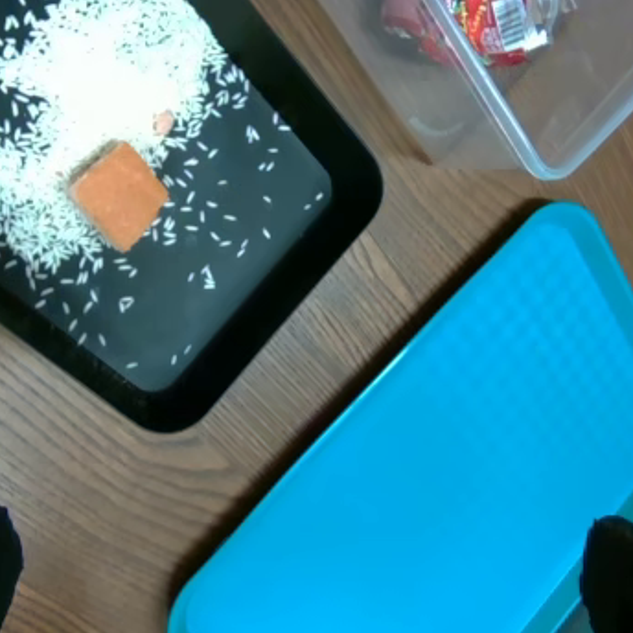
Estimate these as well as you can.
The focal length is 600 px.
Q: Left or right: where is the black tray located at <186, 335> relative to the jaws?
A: My answer: left.
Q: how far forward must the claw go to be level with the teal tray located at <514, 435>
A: 30.0 centimeters ahead.
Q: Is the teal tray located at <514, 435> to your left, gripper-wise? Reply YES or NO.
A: NO
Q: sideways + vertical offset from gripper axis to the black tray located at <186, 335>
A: Move 6.4 centimeters left and 8.0 centimeters down.
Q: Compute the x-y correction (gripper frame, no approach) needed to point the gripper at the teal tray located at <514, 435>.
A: It's 16.1 centimeters right and 20.2 centimeters down in the gripper's frame.
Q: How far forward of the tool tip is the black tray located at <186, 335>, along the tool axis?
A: Estimated 22.7 centimeters.
